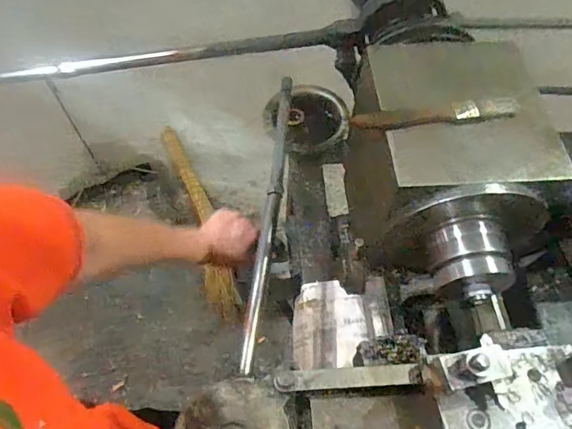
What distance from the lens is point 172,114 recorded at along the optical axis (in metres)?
1.882

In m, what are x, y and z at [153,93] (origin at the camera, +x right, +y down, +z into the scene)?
(-0.520, -0.474, 1.839)

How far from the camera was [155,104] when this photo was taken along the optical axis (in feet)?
6.109

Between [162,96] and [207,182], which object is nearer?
[207,182]

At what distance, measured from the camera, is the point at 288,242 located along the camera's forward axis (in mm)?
744

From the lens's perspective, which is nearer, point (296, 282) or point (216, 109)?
point (296, 282)

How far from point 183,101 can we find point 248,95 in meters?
0.277

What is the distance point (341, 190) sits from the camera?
0.714 m

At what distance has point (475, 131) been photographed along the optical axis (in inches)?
16.43

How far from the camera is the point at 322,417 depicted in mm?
429

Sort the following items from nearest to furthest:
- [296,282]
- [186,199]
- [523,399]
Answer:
1. [523,399]
2. [296,282]
3. [186,199]

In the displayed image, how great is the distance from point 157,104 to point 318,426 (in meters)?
1.659

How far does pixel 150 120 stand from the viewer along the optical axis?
1904mm

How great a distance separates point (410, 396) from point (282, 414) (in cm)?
11.9

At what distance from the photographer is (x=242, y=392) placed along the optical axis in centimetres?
42.7

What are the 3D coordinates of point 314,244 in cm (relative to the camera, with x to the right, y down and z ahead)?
(4.3, 4.5, 71.9)

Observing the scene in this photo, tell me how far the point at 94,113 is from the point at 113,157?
0.335 m

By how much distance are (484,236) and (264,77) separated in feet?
4.571

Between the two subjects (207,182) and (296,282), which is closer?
(296,282)

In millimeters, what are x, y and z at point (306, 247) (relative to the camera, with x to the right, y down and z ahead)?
(31, 51, 724)

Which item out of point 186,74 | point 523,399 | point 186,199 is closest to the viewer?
point 523,399

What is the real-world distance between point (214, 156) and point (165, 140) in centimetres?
18.4

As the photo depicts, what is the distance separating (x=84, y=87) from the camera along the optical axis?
6.014ft
